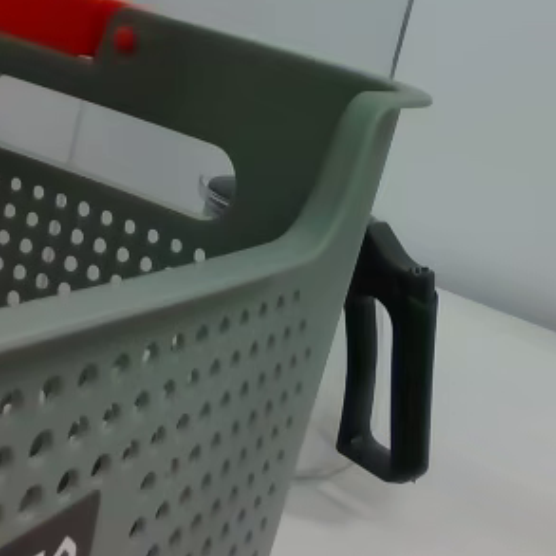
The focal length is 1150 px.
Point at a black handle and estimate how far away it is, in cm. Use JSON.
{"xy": [388, 279], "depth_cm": 48.9}
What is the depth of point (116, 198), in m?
0.41
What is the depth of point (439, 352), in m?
0.76
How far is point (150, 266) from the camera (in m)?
0.40
